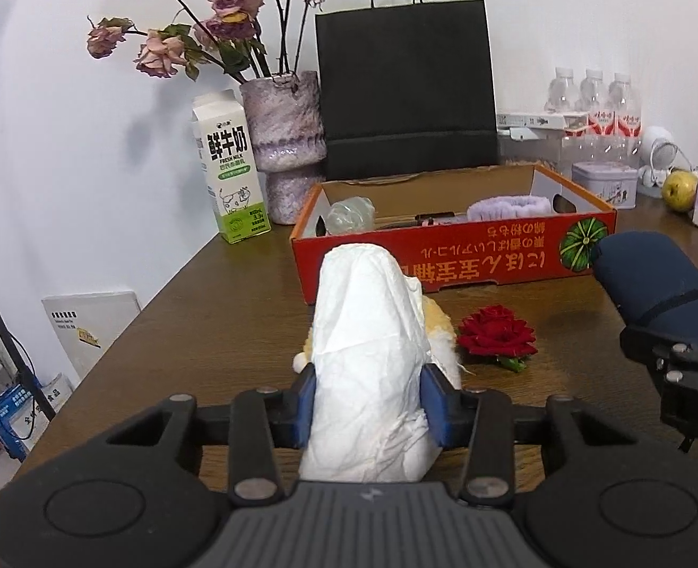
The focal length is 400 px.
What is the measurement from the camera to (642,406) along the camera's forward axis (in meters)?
0.20

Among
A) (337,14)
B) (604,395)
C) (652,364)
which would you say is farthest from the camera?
(337,14)

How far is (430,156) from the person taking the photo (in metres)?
0.56

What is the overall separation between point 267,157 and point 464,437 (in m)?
0.55

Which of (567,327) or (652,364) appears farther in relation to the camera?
(567,327)

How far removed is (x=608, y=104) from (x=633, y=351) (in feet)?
1.99

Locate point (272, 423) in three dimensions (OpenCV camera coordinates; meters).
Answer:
(-0.021, 0.038, 0.101)

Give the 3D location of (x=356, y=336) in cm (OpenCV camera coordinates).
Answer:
(0.3, 1.9, 14.6)

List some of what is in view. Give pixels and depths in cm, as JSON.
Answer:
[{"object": "crumpled white bag", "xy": [370, 347], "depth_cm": 14.3}, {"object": "black paper bag", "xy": [407, 86], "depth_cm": 51.8}, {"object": "open red cardboard box", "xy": [455, 262], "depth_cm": 36.2}, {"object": "milk carton", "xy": [229, 169], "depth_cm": 55.9}, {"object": "purple headband", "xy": [508, 206], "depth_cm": 38.1}, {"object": "blue case", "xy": [656, 283], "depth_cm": 16.9}]

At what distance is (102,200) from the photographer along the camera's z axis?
78.7 cm

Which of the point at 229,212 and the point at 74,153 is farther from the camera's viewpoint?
the point at 74,153

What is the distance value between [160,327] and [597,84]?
0.77 meters

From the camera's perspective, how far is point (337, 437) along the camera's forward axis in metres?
0.12

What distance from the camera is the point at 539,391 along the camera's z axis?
0.24 metres

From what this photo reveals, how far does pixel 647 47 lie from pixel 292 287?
30.29 inches

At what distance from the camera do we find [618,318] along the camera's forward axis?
29.3 centimetres

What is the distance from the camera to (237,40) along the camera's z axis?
1.525ft

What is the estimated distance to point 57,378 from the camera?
1.10 metres
